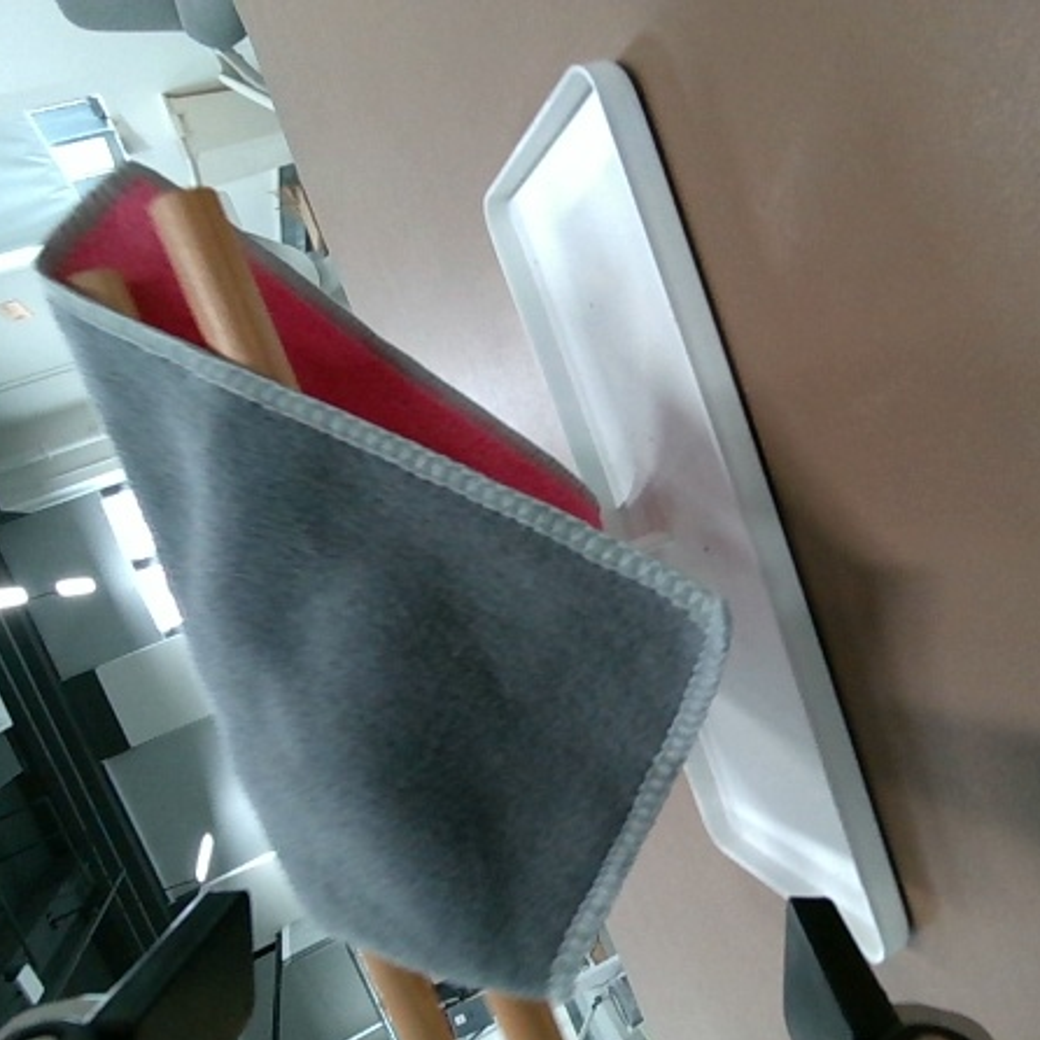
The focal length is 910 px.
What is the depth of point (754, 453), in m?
0.207
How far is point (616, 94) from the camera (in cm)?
19.3
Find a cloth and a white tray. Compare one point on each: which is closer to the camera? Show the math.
Cloth: at (465, 689), depth ≈ 19.1 cm
White tray: at (584, 220), depth ≈ 23.8 cm
Compare the depths: 19.1 < 23.8
Closer to the camera: cloth
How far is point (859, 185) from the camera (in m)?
0.145
